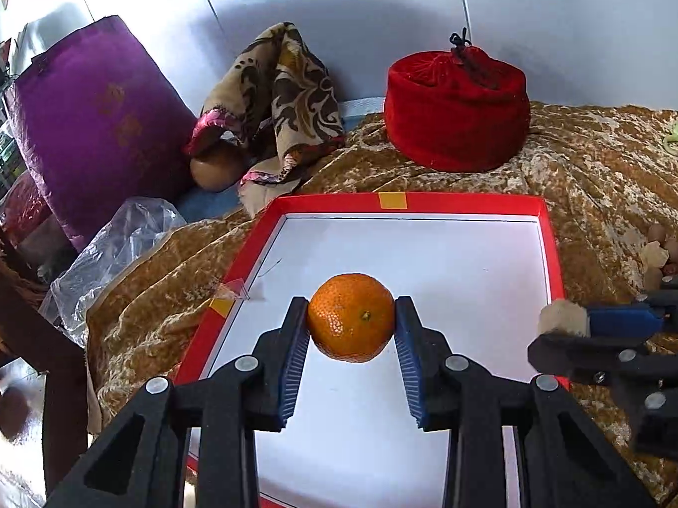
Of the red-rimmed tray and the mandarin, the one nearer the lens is the mandarin.
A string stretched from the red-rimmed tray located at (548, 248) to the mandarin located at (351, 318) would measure 7 inches.
